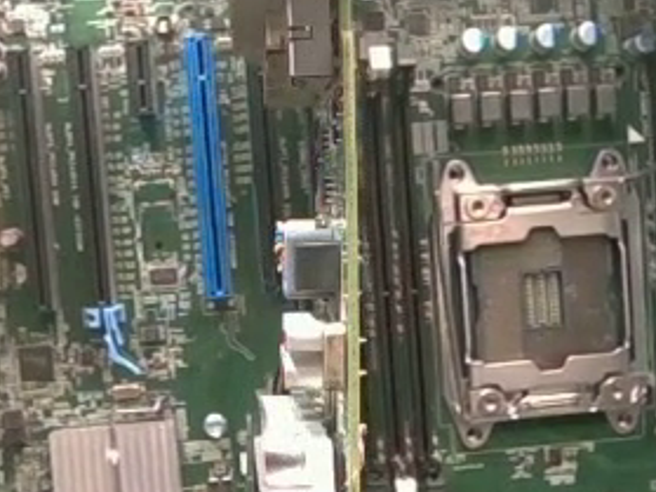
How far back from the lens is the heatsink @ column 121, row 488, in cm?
That's 31.9 cm.

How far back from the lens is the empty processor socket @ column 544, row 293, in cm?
That's 33.9 cm.

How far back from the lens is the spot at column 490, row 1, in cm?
That's 34.0 cm.

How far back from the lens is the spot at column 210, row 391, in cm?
That's 32.7 cm.

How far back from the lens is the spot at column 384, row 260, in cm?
That's 33.2 cm.

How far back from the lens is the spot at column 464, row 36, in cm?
That's 33.3 cm.

